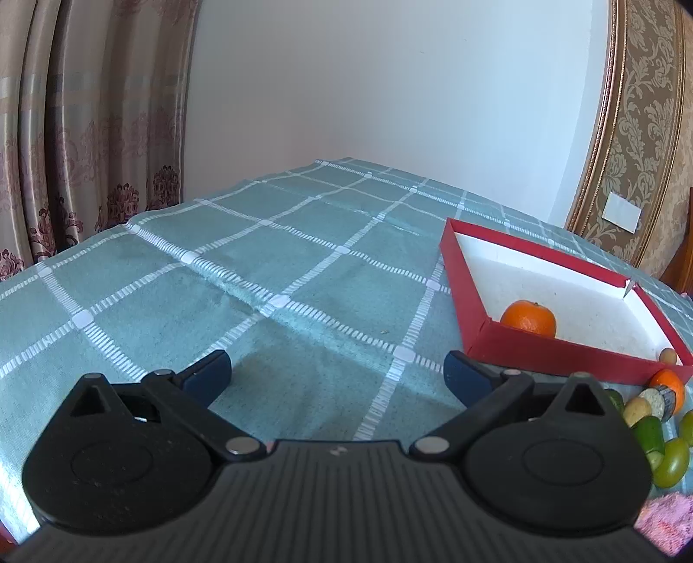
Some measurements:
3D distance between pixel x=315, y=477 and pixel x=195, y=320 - 6.0 in
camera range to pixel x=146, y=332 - 6.4 in
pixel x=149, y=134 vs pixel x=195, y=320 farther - Pixel x=149, y=134
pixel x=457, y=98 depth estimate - 28.9 in
